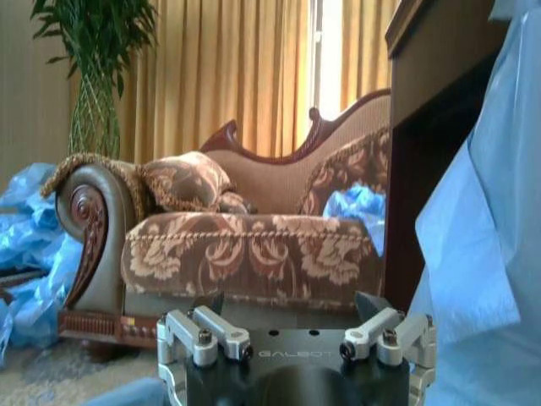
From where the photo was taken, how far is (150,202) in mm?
1142

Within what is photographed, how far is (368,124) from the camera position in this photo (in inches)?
72.72

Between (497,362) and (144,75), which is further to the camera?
(144,75)

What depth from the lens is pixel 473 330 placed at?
20.1 cm

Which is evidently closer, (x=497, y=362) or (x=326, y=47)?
(x=497, y=362)

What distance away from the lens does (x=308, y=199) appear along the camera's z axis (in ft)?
5.092

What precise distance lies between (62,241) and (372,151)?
1652mm

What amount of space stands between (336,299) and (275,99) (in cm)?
194.1

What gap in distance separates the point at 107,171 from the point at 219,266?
0.534 m

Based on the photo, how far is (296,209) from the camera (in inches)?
63.27

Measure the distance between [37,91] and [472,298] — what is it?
313.9 cm

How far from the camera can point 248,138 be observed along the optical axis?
2608 mm

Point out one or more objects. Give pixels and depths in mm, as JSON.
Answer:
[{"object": "sofa", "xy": [245, 244], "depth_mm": 938}]

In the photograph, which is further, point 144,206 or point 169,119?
point 169,119

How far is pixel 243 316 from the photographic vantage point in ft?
3.319

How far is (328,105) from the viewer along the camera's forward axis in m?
2.475

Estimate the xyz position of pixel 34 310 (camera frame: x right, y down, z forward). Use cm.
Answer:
(-99.9, 32.3, 113.9)

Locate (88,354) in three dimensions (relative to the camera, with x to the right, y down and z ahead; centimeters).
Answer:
(-75.9, 45.3, 111.9)
